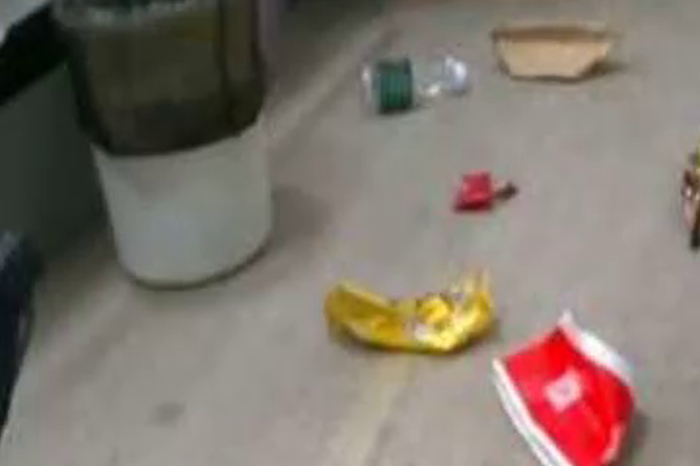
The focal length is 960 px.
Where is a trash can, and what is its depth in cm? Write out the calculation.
Location: (158, 30)
Edge pixels: (89, 139), (263, 96)
Size in the image = √((263 - 89)² + (139 - 96)²) = 179 px
Physical size ≈ 19.8 cm
Depth = focal length · physical size / size in the image = 960 · 19.8 / 179 = 106.2 cm
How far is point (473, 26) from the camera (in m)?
1.753
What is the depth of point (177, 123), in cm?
105.3
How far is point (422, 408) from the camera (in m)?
0.918
